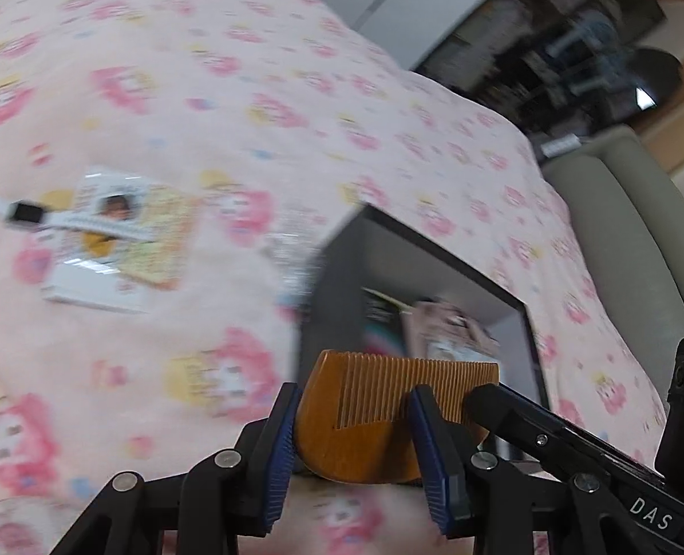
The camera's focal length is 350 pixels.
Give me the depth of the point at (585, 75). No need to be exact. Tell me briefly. Its depth is about 146 centimeters.
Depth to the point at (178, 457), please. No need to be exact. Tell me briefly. It's roughly 21 centimeters from the lens.
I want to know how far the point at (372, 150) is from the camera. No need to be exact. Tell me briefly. Its depth is about 60 centimeters.
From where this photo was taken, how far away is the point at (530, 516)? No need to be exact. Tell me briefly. It's about 5 centimeters away.
